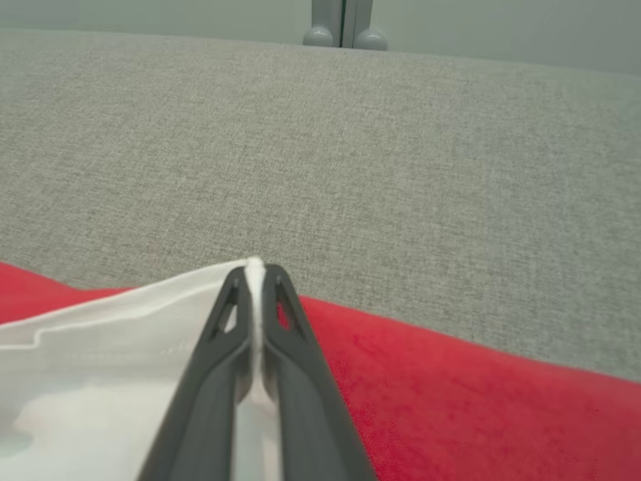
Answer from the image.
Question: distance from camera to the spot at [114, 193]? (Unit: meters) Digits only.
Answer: 0.167

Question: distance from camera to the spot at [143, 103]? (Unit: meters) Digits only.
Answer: 0.213

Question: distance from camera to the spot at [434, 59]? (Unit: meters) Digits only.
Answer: 0.261

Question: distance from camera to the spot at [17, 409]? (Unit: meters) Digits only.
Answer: 0.091

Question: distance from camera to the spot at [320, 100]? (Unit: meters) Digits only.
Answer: 0.221

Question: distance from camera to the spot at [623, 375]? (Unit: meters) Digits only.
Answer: 0.135

